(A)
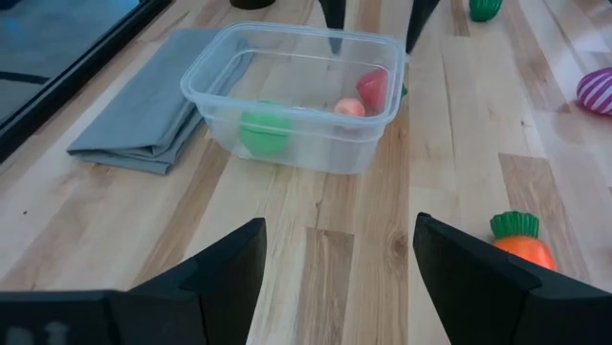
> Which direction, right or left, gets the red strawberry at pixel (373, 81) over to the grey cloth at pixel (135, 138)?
left
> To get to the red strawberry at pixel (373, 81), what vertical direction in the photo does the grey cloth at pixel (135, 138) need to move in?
up
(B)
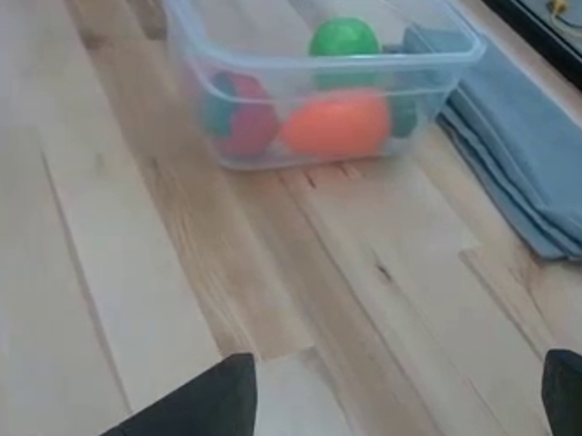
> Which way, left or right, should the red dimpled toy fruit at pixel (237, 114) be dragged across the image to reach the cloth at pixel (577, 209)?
right
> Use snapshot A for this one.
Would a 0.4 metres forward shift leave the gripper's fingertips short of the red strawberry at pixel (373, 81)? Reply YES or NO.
NO
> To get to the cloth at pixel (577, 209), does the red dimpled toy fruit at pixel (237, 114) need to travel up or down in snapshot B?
down
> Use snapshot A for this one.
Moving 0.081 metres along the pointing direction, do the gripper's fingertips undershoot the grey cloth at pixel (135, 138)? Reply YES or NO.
YES
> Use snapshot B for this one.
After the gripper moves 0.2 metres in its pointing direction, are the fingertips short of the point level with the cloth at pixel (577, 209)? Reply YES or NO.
YES
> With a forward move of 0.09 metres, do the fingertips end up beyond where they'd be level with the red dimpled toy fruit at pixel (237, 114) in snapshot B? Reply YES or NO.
NO
